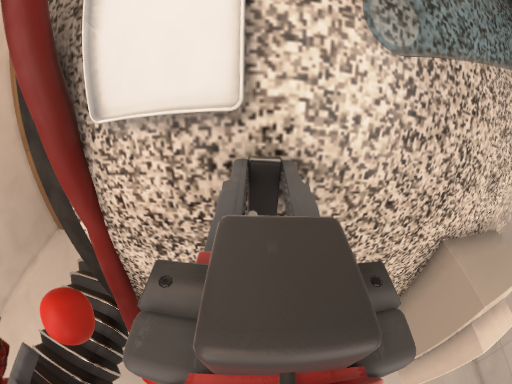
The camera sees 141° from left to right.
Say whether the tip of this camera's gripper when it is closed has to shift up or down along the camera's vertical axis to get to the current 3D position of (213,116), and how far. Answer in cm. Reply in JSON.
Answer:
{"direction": "up", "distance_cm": 3.7}

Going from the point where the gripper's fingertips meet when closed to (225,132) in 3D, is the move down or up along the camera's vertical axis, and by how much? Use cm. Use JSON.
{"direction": "up", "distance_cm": 2.6}

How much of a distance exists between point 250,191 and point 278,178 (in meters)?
0.024

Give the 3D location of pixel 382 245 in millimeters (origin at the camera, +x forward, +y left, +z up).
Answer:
(219, -156, -66)

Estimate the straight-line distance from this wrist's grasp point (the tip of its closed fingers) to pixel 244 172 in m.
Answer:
0.030

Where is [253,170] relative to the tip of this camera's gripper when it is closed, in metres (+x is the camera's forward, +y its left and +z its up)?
(-0.015, 0.009, -0.003)

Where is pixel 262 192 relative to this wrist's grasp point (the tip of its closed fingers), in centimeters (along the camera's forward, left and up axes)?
(-0.5, 0.2, -1.9)

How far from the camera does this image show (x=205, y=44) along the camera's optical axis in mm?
114

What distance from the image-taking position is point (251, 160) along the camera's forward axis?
15.8 cm

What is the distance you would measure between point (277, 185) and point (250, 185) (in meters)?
0.021

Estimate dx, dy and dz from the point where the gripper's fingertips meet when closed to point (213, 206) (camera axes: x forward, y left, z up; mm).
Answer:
(21, 46, -32)

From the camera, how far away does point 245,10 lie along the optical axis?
103mm

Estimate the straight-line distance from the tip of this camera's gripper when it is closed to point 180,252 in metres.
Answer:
0.142

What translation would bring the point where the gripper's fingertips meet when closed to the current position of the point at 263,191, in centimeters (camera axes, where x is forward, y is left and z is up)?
(-0.5, 0.1, -1.8)

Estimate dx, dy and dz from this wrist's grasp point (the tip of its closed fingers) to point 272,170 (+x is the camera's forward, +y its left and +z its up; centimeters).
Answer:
(-1.5, -0.5, -0.3)

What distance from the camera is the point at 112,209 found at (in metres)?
0.194

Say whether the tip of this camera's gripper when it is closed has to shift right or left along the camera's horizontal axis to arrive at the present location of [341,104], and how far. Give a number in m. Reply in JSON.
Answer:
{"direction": "right", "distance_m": 0.057}

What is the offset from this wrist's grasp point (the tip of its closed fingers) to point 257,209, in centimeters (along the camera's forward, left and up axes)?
(0.4, 0.6, -3.3)

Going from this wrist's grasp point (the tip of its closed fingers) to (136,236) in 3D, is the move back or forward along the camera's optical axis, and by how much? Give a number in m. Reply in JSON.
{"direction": "forward", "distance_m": 0.047}

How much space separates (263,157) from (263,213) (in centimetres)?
4.7
